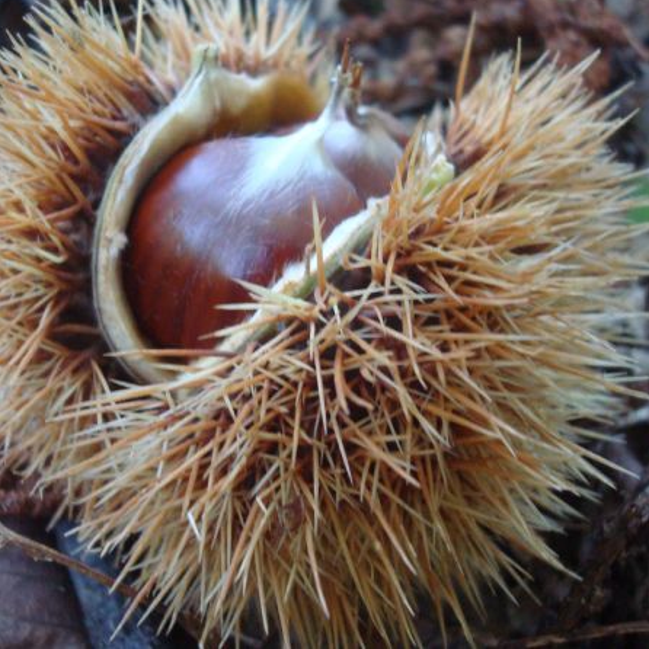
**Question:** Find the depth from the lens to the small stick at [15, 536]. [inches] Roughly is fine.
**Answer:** Roughly 5 in.

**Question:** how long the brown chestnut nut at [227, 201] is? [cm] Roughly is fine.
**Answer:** About 3 cm.

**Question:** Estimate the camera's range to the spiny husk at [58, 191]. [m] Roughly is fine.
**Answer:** Around 0.13 m.

